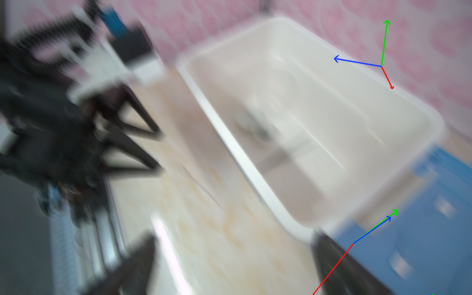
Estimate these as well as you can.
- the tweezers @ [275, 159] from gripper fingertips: 29.4cm.
